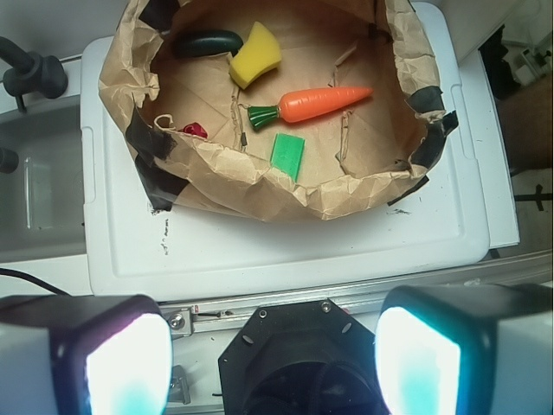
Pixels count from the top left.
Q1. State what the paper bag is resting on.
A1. The paper bag is resting on a white plastic lid or tray.

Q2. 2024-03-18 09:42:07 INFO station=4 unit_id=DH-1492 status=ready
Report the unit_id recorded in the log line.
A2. The unit_id in the log line is DH-1492.

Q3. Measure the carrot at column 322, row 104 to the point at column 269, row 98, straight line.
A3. 5.5 centimeters

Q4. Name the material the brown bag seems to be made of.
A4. Brown paper

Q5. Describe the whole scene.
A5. An open, crumpled brown bag with black patches sits on a white surface, holding several small colourful objects, including some that look like toy food. A grey basin with a dark fixture is on the left, and parts of a gripper with brightly lit tips show along the bottom edge.

